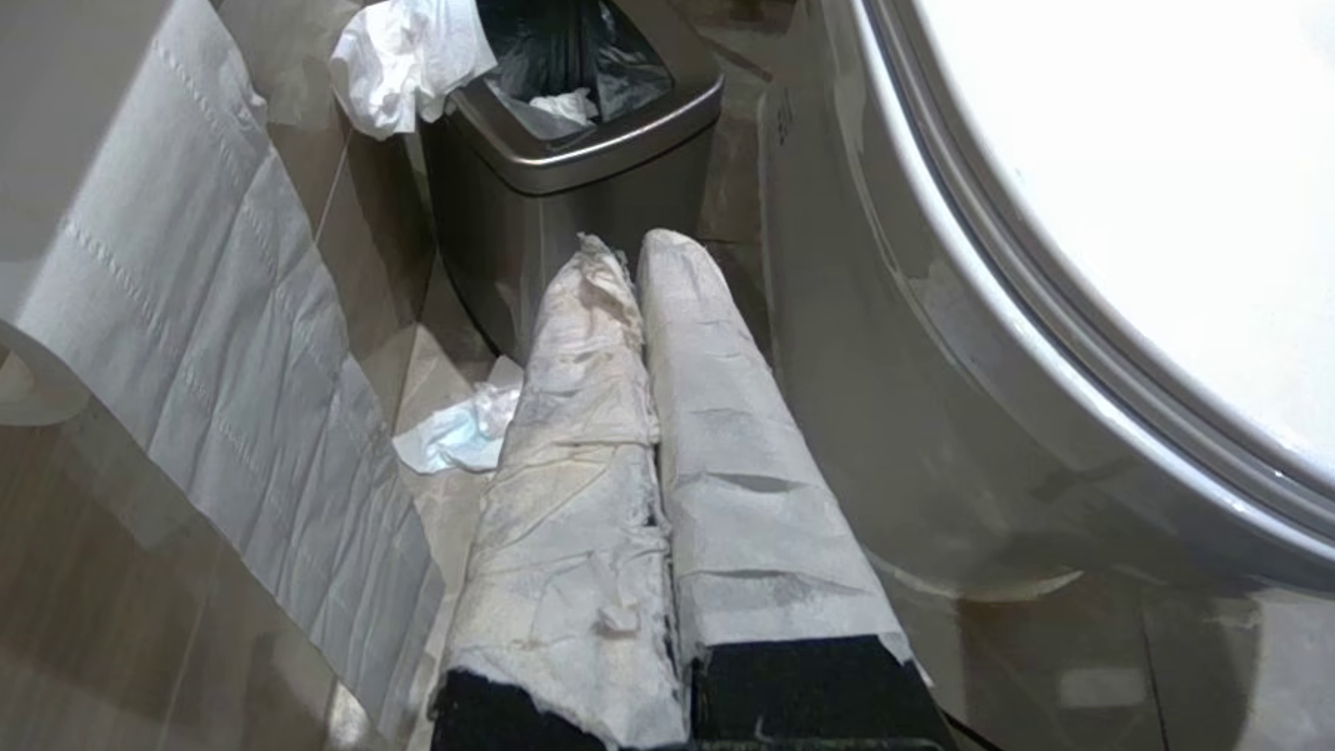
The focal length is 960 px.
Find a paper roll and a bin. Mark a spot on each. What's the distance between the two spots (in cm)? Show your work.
Paper roll: pixel (55, 199), depth ≈ 18.4 cm
Bin: pixel (543, 177), depth ≈ 60.6 cm
Gap across the image ≈ 11.8 cm
Depth gap = 60.6 - 18.4 = 42.2 cm
Straight-line distance = √(gap across the image² + depth gap²) = √(11.8² + 42.2²) = 43.8 cm
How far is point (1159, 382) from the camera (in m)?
0.341
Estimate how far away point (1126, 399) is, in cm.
35.1
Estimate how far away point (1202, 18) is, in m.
0.421
